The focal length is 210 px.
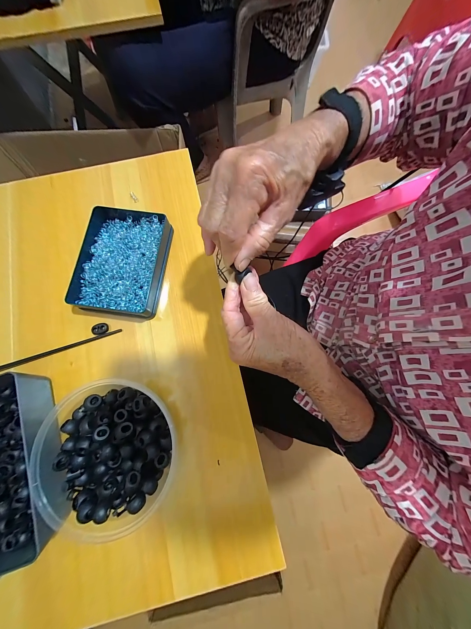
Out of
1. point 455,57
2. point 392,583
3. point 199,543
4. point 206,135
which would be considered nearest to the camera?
point 455,57

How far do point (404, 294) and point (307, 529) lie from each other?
84.6 cm

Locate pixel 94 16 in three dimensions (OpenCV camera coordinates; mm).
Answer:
(-356, -750, 523)

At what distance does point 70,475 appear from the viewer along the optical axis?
0.221m

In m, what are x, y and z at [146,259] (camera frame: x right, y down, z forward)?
(-0.125, -0.077, 0.289)

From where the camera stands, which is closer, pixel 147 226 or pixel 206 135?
pixel 147 226

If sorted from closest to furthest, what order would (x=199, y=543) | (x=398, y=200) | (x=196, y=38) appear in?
(x=199, y=543)
(x=398, y=200)
(x=196, y=38)

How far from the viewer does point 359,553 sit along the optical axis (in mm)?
652

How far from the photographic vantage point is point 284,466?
0.713 meters

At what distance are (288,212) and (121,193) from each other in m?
0.295

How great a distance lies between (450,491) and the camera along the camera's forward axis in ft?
0.625

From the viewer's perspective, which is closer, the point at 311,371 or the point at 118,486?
the point at 311,371

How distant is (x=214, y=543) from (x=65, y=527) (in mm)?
156

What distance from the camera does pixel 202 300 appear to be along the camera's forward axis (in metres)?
0.299

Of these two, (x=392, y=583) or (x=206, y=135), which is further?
(x=206, y=135)

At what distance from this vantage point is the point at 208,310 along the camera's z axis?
297mm

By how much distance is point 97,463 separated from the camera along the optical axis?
23.1cm

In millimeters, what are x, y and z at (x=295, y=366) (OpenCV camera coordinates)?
(53, 46, 184)

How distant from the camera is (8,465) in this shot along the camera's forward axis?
0.729 ft

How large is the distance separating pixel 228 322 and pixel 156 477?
189 mm

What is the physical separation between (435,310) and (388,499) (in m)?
0.186

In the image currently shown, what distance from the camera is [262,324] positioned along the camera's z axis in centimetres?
19.3
